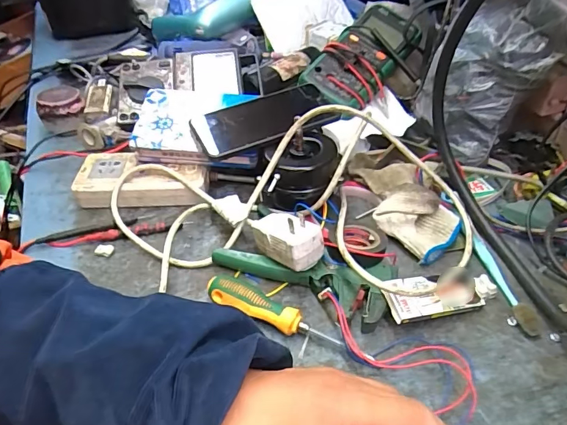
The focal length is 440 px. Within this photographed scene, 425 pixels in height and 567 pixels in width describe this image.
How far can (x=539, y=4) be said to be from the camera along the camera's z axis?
0.423m

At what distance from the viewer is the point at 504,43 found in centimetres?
44.8

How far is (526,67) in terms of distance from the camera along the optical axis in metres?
0.447

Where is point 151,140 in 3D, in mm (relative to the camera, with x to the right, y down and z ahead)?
(-149, -82, 493)

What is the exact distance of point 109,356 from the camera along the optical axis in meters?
0.258

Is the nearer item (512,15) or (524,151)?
(512,15)

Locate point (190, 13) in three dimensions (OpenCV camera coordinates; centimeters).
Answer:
(-18.2, -39.2, 86.1)

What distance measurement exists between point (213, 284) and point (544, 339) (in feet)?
0.929

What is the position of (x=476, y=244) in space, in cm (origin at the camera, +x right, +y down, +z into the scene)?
(19.2, 3.2, 43.0)

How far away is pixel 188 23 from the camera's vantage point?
823mm

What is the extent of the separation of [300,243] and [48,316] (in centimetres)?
19.4

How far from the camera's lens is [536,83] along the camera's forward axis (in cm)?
46.1

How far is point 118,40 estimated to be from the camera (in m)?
0.935

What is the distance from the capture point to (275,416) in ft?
0.780

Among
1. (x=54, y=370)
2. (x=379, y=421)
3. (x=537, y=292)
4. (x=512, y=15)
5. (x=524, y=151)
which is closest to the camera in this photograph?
(x=379, y=421)

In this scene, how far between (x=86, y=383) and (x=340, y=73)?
1.579 feet

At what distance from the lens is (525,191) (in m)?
0.482

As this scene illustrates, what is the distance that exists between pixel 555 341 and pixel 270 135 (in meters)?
0.323

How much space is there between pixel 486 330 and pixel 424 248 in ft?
0.297

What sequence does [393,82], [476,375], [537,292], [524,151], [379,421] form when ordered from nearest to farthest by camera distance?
[379,421], [476,375], [537,292], [524,151], [393,82]

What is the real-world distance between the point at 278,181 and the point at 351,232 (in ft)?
0.299

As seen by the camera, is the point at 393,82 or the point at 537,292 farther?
the point at 393,82

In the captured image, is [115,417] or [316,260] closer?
[115,417]
